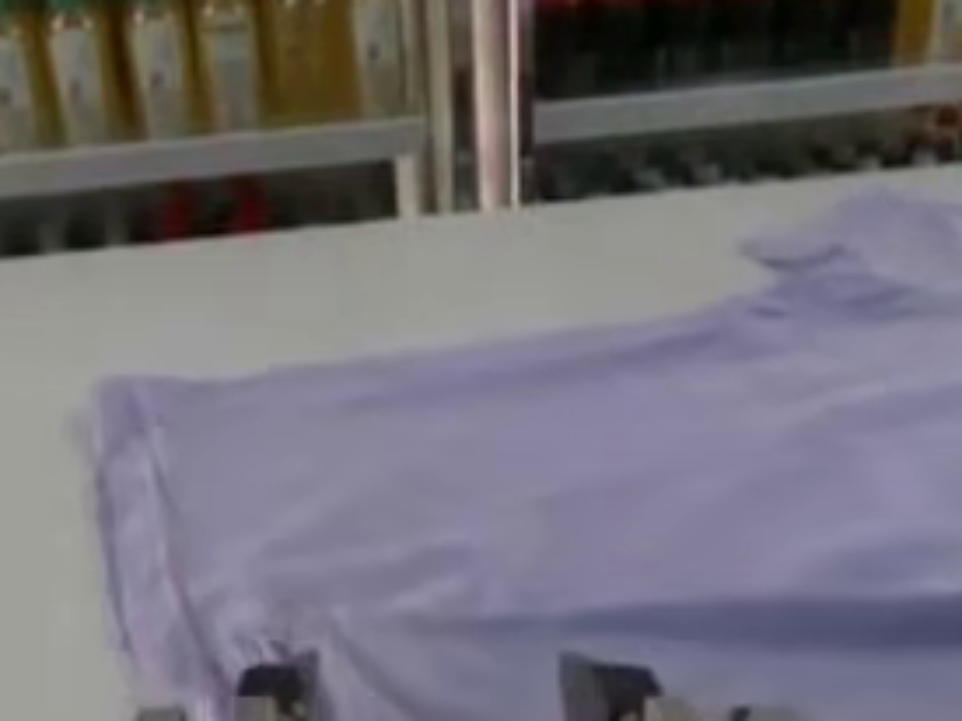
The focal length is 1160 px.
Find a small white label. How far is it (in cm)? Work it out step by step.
Location: (159, 54)
Endpoints: (153, 17), (167, 139)
Size in pixels = √((167 − 153)² + (139 − 17)²) = 123 px
Physical size ≈ 11.5 cm
Depth = focal length × physical size / size in pixels = 1160 × 11.5 / 123 = 108.5 cm
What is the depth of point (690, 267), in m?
0.59
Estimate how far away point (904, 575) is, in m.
0.35
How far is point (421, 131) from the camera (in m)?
1.16
